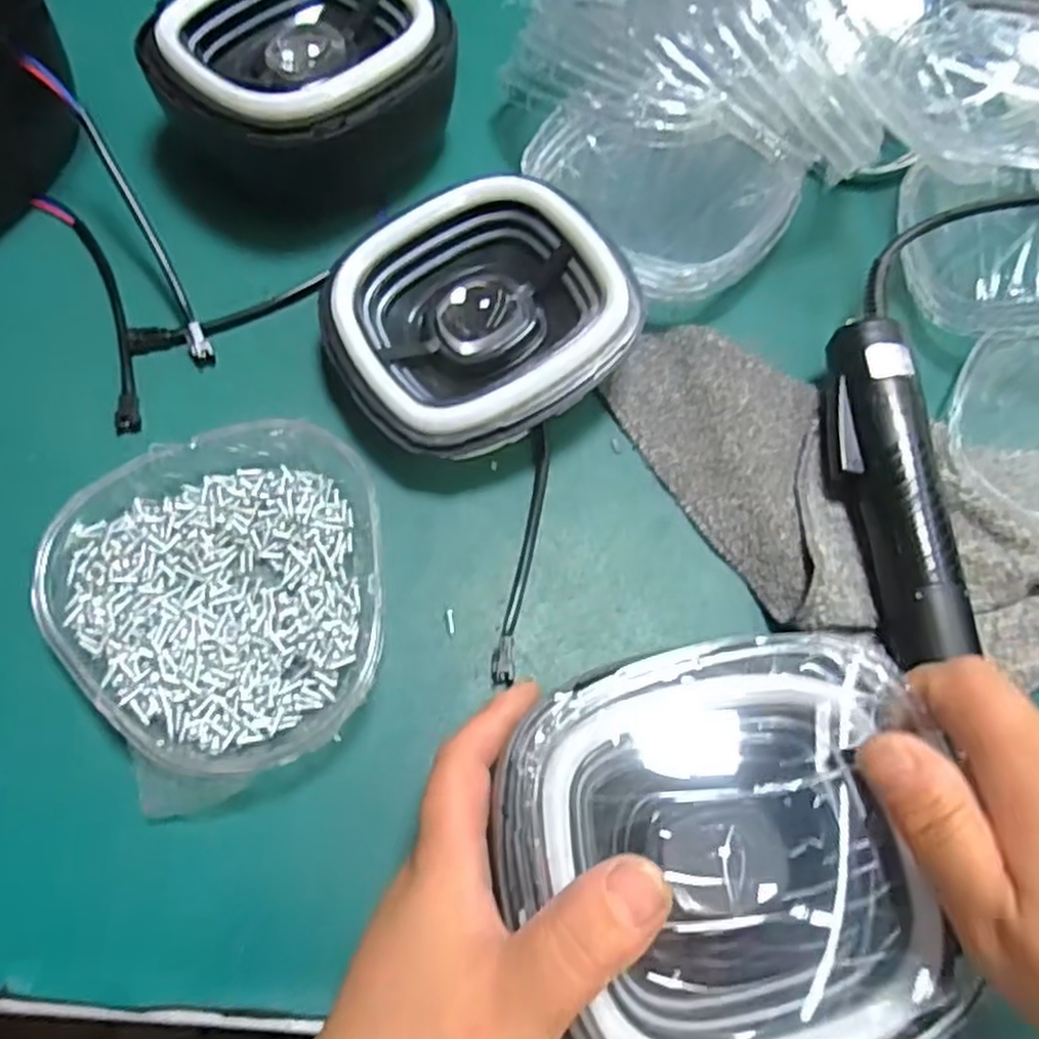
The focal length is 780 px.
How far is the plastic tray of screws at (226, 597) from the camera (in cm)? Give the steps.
Edge pixels: (224, 426), (224, 775)
True size ≈ 14.8 cm
Size in pixels = 775 − 426 = 349 px
Depth = focal length × true size / size in pixels = 780 × 14.8 / 349 = 33.1 cm
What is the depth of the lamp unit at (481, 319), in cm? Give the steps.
Edge pixels: (352, 399), (600, 233)
True size ≈ 14.5 cm
Size in pixels = √((600 − 352)² + (399 − 233)²) = 298 px
Depth = focal length × true size / size in pixels = 780 × 14.5 / 298 = 38.0 cm
